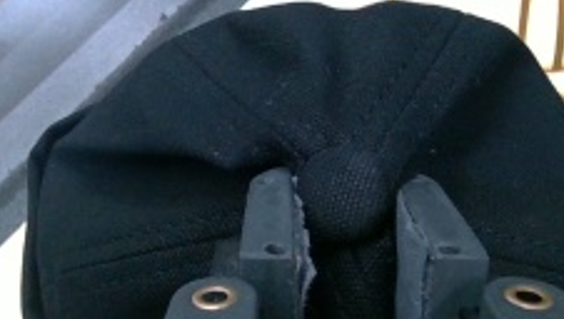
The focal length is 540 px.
1. Pick the farther one: point <56, 76> or point <215, 76>.
point <56, 76>
2. Which one is more in the foreground, point <525, 105> or point <517, 295>?
point <517, 295>
3. Depth estimate for the cap at pixel <355, 71>, please. (in cm)
12.1
